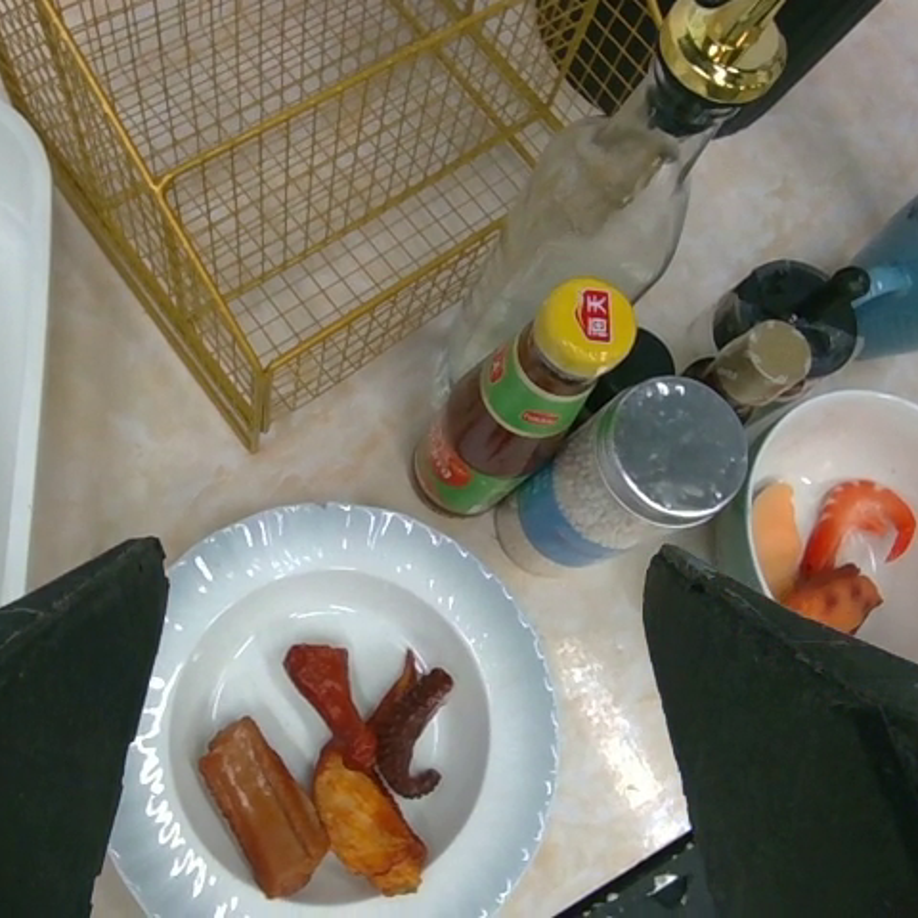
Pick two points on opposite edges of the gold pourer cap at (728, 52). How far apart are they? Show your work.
Actual size ≈ 3.6 cm
Opposite edges: (658, 52), (785, 52)
Size in the image = 785 − 658 = 127 px
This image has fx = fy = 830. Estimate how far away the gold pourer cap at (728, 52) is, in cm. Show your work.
Depth = focal length × actual size ÷ size in the image = 830 × 3.6 ÷ 127 = 23.5 cm
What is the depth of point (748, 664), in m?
0.103
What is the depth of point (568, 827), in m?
0.410
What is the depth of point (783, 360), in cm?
32.8
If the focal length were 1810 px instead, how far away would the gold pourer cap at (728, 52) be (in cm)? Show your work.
Depth = focal length × actual size ÷ size in the image = 1810 × 3.6 ÷ 127 = 51.3 cm
